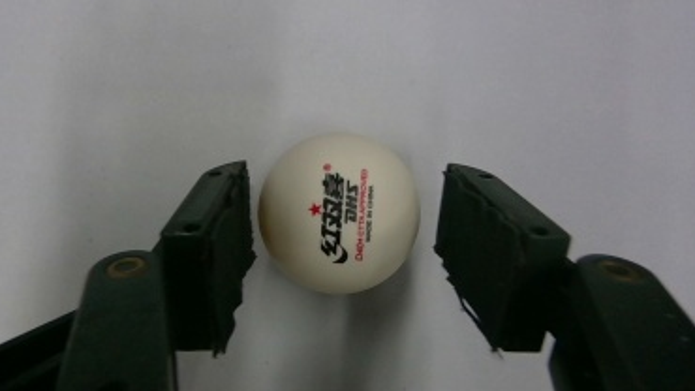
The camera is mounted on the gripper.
Prompt: With the gripper opened to 2.2 cm, will the white table tennis ball fit between the fingers?
Response: No

